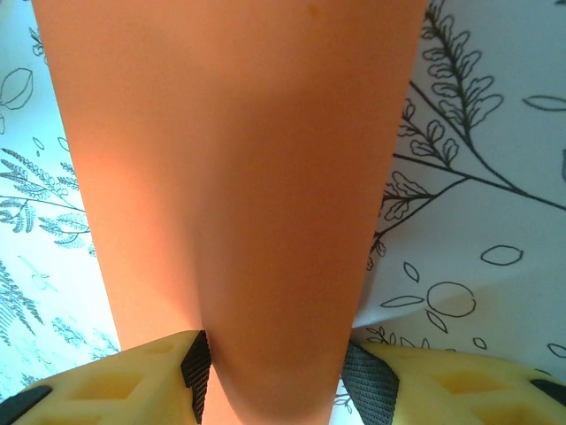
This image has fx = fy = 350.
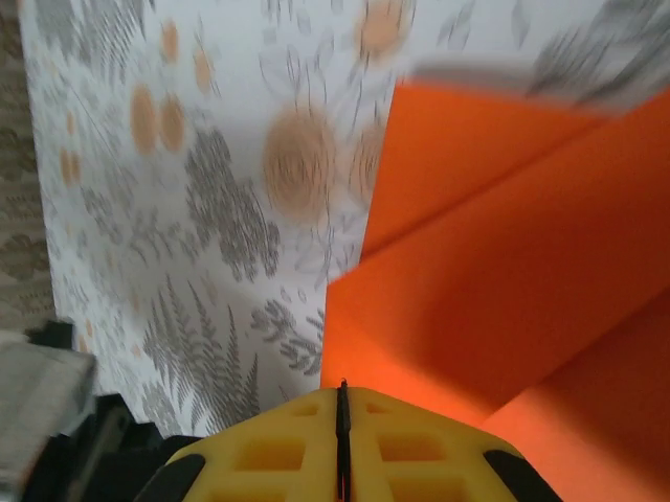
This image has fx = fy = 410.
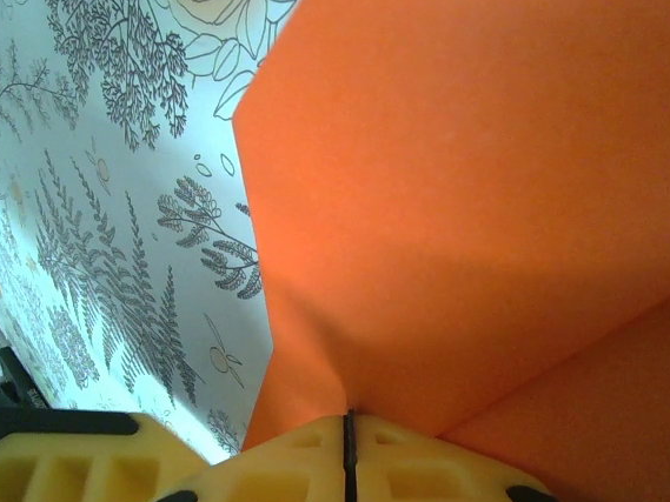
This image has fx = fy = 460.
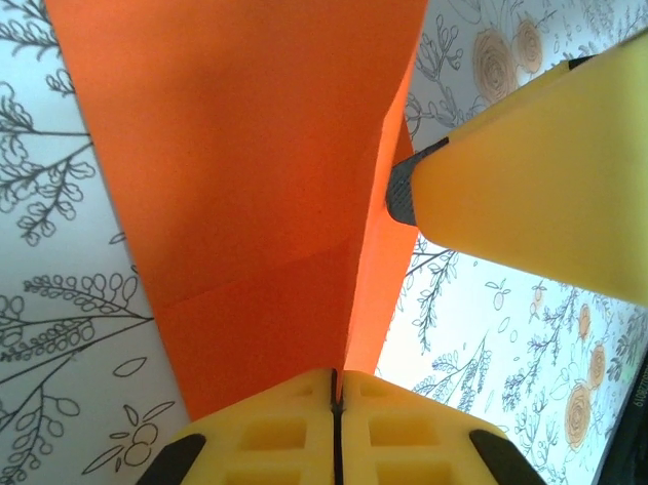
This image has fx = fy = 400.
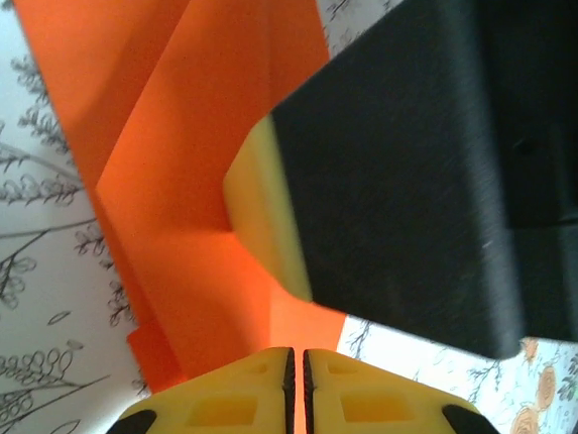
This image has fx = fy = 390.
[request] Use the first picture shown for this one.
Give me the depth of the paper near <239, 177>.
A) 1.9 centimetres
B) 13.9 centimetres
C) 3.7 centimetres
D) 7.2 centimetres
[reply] D
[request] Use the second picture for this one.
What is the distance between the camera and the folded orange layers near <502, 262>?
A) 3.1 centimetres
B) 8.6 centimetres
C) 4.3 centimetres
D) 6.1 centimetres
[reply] B
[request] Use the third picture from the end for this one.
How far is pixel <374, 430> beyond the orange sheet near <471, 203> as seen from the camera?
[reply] 2.1 centimetres
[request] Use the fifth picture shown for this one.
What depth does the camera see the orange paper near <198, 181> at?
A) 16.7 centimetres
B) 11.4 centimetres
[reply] B
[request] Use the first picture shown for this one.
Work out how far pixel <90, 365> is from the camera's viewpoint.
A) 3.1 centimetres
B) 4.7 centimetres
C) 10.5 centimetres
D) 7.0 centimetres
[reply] D
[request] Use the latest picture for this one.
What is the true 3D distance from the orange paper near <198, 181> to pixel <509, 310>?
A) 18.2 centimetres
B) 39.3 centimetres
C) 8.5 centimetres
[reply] C
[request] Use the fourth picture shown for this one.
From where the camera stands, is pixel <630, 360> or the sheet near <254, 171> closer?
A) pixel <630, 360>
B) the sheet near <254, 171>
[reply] B
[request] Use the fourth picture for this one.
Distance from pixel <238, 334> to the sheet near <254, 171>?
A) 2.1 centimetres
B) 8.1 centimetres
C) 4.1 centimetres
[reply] C
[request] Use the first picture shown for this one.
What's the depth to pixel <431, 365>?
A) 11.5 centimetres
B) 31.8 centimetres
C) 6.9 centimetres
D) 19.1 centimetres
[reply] C
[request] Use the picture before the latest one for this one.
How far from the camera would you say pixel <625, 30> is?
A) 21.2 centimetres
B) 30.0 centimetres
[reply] B
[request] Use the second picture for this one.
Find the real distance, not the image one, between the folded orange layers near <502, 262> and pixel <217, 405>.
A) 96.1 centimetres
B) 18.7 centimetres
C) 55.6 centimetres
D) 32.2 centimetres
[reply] B
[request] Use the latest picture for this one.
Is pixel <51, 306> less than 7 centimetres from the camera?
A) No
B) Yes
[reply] A
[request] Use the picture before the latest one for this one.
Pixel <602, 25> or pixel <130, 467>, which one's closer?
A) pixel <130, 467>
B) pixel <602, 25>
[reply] A
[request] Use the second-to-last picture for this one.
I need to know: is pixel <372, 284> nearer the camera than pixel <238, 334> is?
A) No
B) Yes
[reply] A
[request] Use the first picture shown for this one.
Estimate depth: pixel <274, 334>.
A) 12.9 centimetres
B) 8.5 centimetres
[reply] B
